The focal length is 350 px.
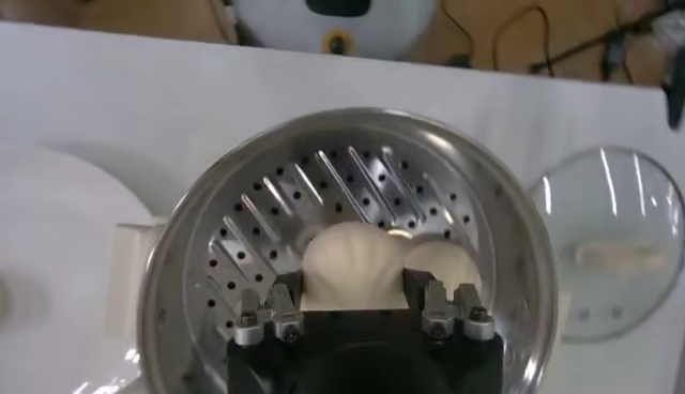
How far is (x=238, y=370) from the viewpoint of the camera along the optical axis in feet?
0.441

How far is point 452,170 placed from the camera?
308 millimetres

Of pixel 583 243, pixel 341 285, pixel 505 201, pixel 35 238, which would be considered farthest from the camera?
pixel 583 243

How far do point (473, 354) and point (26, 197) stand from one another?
1.622 feet

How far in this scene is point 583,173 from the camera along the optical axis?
0.494 m

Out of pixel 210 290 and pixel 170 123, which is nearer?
pixel 210 290

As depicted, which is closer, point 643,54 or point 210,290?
point 210,290

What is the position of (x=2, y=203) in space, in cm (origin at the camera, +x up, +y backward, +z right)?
(-0.1, -39.6, -38.8)

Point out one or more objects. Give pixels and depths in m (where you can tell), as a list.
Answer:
- steamer (171, 257)
- steamed baozi (353, 266): 0.232 m

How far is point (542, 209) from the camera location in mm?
492

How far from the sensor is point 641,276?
1.733ft

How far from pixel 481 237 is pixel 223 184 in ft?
0.776

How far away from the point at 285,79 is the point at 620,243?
48.3 cm

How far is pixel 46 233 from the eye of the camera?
40.9cm

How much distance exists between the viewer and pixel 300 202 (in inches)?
11.91

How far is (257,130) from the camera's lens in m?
0.436

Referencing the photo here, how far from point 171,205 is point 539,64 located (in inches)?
53.03

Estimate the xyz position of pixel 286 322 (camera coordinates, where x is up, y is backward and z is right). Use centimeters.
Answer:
(-5.1, -15.0, -2.5)
